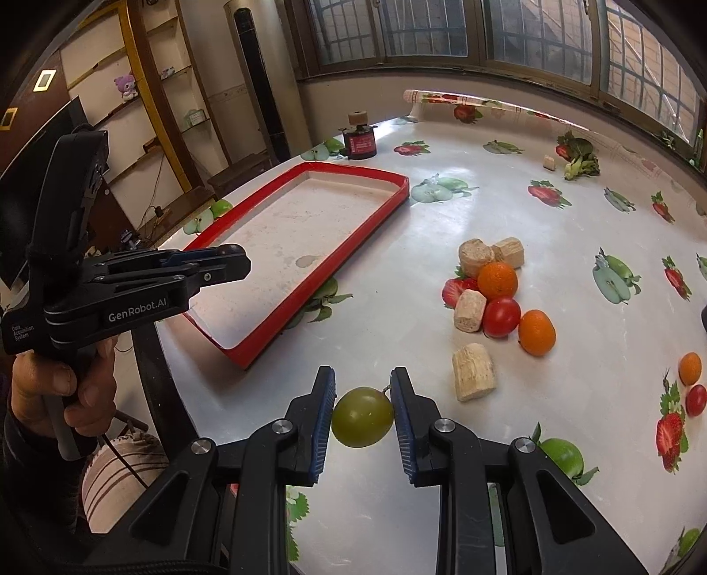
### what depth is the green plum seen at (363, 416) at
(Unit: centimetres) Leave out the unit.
10

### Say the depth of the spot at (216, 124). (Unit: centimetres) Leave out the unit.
147

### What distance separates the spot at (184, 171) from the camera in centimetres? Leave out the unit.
156

